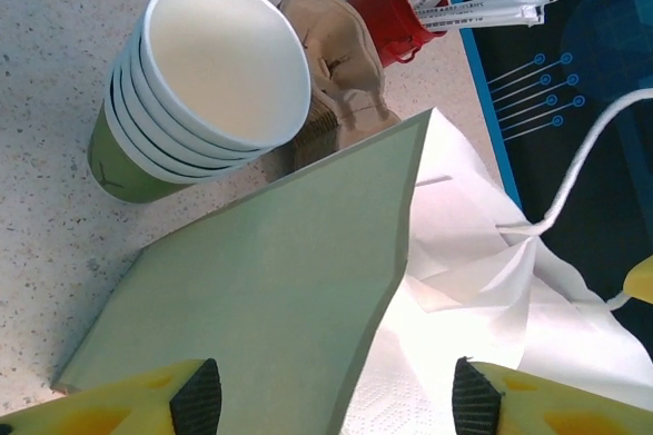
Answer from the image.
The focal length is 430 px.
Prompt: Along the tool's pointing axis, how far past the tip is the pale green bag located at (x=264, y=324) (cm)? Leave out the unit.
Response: 3.5

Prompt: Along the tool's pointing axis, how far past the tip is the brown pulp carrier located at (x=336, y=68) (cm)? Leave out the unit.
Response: 37.0

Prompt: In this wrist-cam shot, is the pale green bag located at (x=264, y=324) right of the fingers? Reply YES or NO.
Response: NO

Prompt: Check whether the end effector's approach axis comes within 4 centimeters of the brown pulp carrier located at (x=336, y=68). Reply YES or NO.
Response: YES

